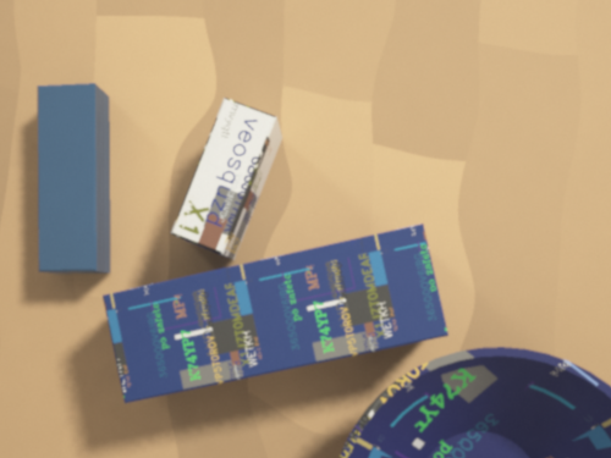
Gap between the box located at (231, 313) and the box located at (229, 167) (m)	0.006
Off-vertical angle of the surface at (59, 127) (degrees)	90
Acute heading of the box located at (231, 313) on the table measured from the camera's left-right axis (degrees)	12
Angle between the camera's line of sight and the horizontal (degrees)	83
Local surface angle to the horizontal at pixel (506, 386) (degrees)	47
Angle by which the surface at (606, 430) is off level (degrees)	49
